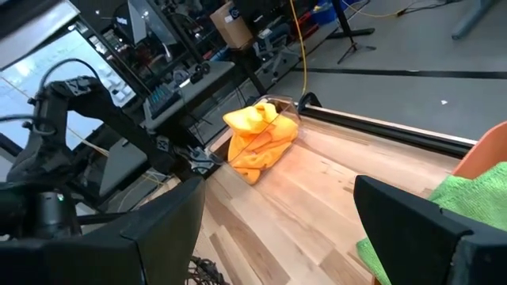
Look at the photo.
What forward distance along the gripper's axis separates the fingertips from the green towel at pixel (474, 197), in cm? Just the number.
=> 8.5
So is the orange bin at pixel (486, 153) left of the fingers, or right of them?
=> right
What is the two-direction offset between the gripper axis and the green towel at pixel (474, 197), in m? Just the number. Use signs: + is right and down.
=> 0.165, 0.059
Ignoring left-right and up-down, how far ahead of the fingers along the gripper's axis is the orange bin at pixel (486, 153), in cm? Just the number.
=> 16.9
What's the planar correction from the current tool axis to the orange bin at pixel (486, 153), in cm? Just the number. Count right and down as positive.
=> 24.4, 5.6
